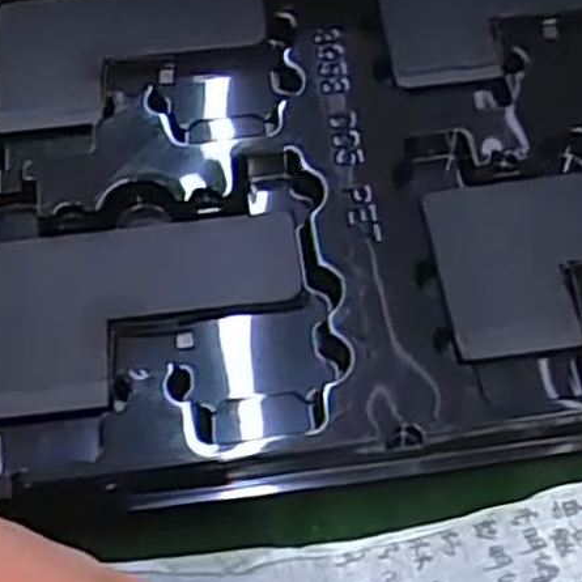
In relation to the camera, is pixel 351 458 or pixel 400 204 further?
pixel 400 204

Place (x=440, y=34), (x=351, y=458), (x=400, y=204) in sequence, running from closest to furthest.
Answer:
(x=351, y=458) → (x=400, y=204) → (x=440, y=34)

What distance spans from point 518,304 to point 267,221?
81mm

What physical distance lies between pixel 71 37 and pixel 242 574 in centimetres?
19.2

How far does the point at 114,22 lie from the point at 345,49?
0.278ft

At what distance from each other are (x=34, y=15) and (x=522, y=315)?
0.663 feet

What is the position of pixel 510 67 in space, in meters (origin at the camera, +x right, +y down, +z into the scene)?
(0.075, -0.076, 0.314)

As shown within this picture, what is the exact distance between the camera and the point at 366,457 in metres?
0.256

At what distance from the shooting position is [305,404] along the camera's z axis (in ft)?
0.880

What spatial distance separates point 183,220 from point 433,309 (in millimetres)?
82

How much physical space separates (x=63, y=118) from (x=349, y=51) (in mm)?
100

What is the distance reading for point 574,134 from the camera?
0.295 meters

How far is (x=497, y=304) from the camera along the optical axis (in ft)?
0.914

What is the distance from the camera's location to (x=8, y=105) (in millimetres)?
316

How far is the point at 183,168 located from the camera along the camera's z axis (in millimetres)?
292

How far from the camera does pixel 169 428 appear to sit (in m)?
0.254

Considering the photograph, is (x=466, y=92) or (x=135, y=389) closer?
(x=135, y=389)

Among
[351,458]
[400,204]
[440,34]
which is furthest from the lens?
[440,34]

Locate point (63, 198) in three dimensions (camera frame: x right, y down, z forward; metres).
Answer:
(-0.071, -0.029, 0.291)

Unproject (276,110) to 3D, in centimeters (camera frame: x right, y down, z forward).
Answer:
(-0.5, -6.1, 31.2)

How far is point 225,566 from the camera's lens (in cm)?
26.1

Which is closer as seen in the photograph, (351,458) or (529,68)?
(351,458)

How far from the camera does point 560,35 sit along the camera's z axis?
32.3cm
